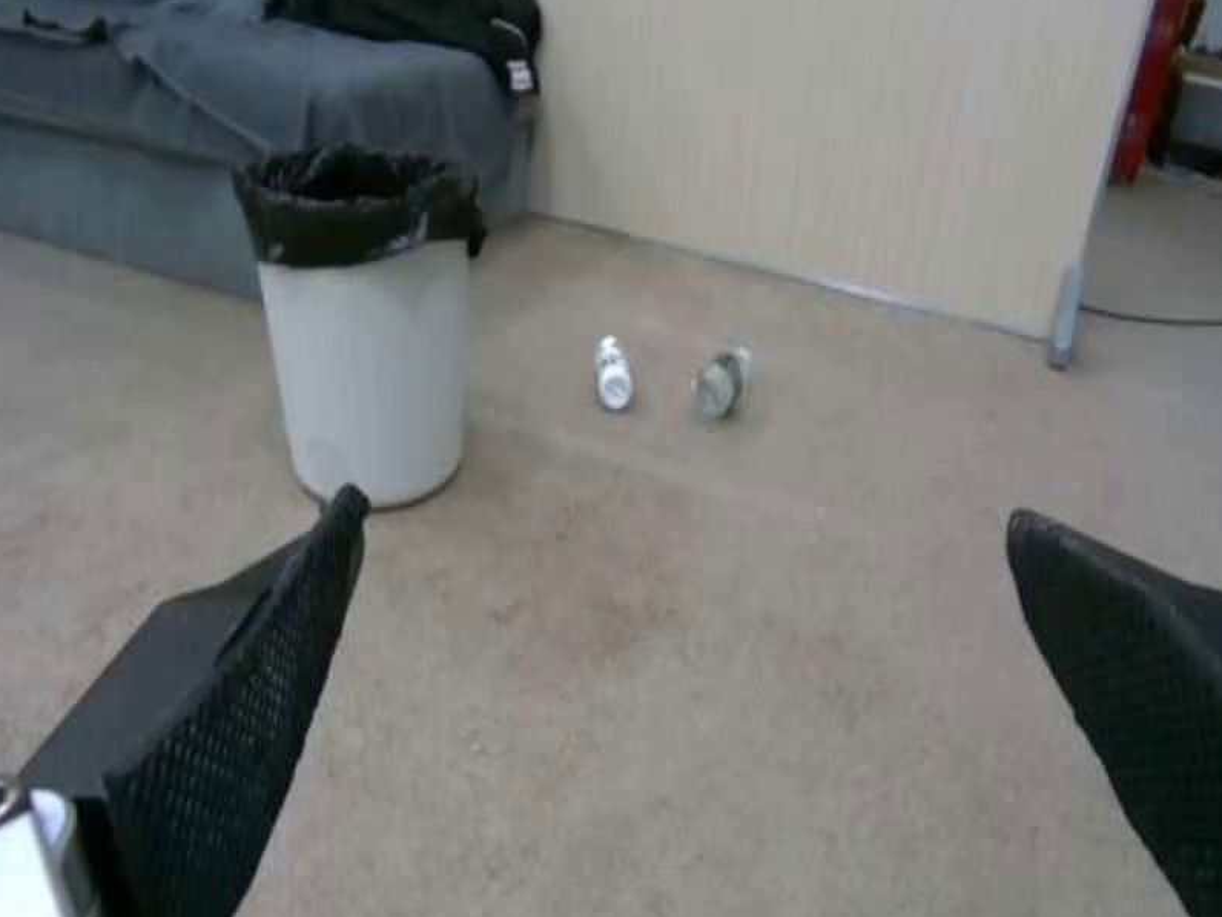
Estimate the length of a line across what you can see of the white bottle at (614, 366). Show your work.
Actual size ≈ 10.8 cm
Edge pixels: (612, 336), (617, 411)
Size in pixels = √((617 − 612)² + (411 − 336)²) = 75 px
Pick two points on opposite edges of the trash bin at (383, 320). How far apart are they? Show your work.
Actual size ≈ 21.1 cm
Edge pixels: (270, 344), (467, 303)
Size in pixels = √((467 − 270)² + (344 − 303)²) = 201 px
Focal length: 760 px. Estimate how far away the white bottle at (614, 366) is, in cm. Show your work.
Depth = focal length × actual size ÷ size in pixels = 760 × 10.8 ÷ 75 = 109.4 cm
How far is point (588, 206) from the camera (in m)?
1.831
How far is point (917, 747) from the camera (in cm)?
64.2
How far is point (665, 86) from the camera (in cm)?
167.5
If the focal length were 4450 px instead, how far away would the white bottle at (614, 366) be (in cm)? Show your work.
Depth = focal length × actual size ÷ size in pixels = 4450 × 10.8 ÷ 75 = 640.8 cm
